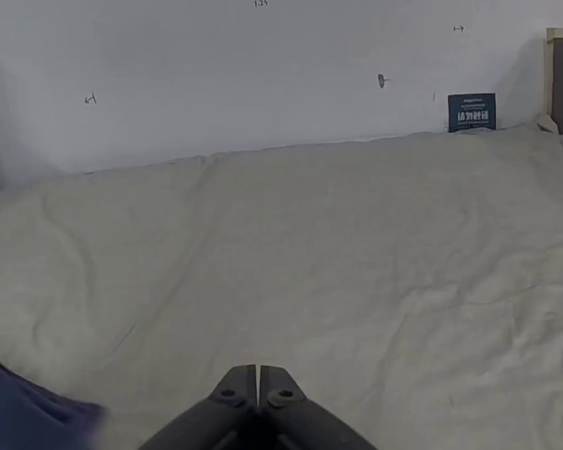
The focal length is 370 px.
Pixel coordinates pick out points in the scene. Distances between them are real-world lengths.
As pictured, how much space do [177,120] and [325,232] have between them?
78.6cm

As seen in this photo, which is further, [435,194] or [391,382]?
[435,194]

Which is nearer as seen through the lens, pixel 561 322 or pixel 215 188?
pixel 561 322

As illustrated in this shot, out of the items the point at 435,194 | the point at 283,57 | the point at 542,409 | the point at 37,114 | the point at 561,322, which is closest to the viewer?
the point at 542,409

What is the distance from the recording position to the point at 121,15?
3.339 feet

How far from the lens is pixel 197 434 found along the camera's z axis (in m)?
0.07

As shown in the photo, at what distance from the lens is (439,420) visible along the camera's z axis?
295 mm

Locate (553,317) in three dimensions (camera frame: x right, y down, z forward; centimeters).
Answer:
(32.4, 11.3, 36.2)

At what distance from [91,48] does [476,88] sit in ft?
4.27

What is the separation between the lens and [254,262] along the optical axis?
0.56 meters

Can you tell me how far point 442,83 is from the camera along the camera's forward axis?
1072 mm

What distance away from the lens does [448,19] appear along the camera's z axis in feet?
3.21

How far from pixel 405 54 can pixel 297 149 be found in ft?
1.51

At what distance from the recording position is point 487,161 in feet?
2.62

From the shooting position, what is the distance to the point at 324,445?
0.07m

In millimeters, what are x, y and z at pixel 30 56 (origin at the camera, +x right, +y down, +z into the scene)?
(-925, -619, 1076)

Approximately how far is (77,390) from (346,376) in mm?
299

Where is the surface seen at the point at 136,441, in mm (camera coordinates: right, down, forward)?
(-137, 210, 304)

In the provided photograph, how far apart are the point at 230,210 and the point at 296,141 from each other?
21.04 inches

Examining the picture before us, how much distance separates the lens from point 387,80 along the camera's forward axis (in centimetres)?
108.1

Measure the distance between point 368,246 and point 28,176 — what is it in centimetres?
140.8

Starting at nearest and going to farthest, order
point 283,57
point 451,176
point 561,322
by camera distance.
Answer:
point 561,322, point 451,176, point 283,57

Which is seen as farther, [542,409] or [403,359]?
[403,359]
